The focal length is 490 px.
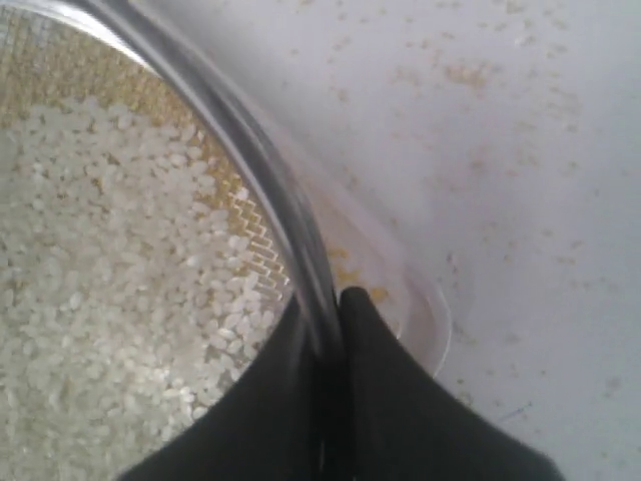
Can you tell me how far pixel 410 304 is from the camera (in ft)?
0.606

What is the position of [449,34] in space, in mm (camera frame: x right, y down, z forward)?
(45, -64, 174)

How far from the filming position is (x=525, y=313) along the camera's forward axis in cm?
18.2

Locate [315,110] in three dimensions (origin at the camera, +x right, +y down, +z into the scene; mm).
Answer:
(-1, -39, 178)

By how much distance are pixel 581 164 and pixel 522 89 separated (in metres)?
0.034

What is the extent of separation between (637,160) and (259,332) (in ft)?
0.458

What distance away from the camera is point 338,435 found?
98 millimetres

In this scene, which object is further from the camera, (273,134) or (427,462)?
(273,134)

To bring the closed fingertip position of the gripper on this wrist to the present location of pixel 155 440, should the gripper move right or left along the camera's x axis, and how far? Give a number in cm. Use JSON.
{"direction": "left", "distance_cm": 4.8}

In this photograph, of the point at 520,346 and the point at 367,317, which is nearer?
the point at 367,317

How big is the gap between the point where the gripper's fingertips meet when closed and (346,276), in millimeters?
65

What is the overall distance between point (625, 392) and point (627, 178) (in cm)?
7.7

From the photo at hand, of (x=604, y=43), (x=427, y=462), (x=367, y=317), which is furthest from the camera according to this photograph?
(x=604, y=43)

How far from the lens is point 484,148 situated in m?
0.177

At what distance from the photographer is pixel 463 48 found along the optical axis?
0.174m

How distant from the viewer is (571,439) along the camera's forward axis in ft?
0.610

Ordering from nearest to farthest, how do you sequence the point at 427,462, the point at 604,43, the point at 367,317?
the point at 427,462
the point at 367,317
the point at 604,43

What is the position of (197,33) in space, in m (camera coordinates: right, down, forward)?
(-0.044, -0.066, 0.179)

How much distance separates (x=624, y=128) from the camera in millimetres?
171

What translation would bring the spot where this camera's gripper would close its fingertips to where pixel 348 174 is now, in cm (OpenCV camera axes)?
(1.1, -4.8, 5.9)

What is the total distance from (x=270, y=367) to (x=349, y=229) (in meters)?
0.099

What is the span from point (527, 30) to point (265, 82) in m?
0.092

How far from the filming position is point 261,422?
72 millimetres

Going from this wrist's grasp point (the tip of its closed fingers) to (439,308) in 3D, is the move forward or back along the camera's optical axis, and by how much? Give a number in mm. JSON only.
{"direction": "forward", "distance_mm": 64}

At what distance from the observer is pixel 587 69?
171 millimetres

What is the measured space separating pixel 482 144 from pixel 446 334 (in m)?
0.071

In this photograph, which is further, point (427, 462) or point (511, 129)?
point (511, 129)
